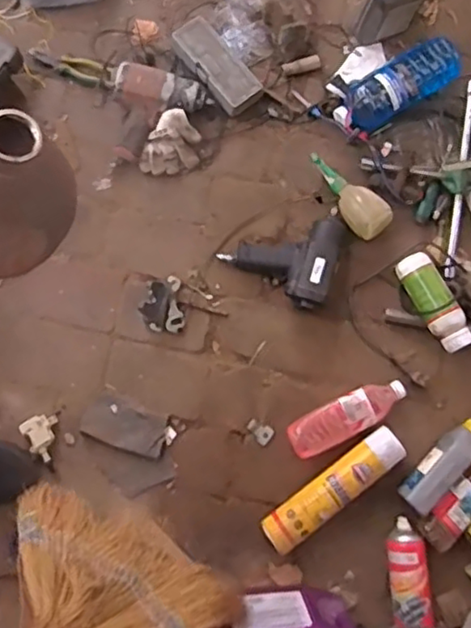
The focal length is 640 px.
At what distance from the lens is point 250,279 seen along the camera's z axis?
1.217 meters

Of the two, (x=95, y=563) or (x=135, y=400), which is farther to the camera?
(x=135, y=400)

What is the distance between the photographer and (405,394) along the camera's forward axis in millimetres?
1166

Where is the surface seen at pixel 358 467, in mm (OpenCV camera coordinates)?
(209, 257, 1145)

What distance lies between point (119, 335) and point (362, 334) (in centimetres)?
45.3

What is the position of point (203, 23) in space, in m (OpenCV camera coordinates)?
(-0.064, -0.579, 1.202)

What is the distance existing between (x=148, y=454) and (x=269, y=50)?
2.690ft

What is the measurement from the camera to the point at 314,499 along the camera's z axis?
1.142 metres

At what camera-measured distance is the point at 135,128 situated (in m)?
1.208

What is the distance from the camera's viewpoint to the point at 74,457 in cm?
119.9

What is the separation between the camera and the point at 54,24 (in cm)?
125.3

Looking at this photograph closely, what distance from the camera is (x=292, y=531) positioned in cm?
113.2

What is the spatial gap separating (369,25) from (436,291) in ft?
1.768

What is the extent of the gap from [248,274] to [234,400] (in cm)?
23.4

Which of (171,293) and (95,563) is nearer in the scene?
(95,563)

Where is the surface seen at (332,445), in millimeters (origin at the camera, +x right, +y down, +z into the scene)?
(169, 226, 1170)

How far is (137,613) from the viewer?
0.814 metres

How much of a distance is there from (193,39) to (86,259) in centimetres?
48.3

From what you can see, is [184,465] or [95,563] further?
[184,465]

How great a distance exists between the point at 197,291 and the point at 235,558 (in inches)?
18.35

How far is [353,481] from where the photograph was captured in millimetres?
1138
